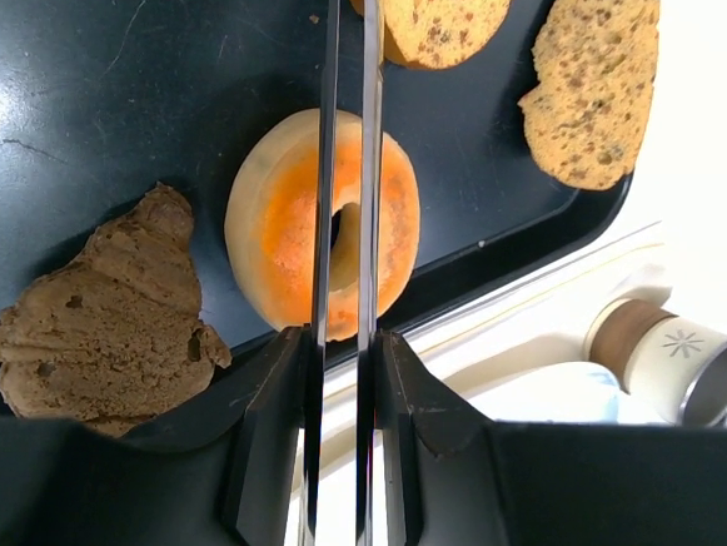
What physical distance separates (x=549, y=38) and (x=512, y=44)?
1.9 cm

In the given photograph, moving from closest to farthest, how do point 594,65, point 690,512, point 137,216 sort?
point 690,512 < point 137,216 < point 594,65

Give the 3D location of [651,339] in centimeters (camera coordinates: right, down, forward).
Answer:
(19.9, 4.6, 33.7)

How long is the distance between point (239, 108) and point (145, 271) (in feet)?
0.245

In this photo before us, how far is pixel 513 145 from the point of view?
27.0 cm

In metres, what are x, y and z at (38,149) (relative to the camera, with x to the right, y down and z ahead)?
(-0.112, -0.043, 0.168)

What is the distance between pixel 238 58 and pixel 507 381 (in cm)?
23.0

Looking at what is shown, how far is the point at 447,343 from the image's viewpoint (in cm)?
29.6

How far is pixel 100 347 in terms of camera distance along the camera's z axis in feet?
0.510

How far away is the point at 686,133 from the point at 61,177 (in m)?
0.376

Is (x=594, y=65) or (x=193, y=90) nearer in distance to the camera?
(x=193, y=90)

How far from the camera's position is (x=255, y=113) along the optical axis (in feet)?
0.652

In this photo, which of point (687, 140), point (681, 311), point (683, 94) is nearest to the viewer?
point (683, 94)

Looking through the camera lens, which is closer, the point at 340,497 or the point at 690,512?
the point at 690,512

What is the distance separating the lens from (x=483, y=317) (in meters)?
0.305

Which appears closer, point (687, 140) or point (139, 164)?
point (139, 164)

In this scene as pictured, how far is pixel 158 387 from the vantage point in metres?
0.166

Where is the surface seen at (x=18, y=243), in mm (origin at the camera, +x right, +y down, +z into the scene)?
(-125, -11, 175)

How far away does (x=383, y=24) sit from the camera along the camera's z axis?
186 mm

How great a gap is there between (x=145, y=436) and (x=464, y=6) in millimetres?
197

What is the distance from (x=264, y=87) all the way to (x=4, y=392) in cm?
14.1

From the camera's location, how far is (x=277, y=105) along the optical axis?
0.202 metres

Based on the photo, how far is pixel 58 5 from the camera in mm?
157
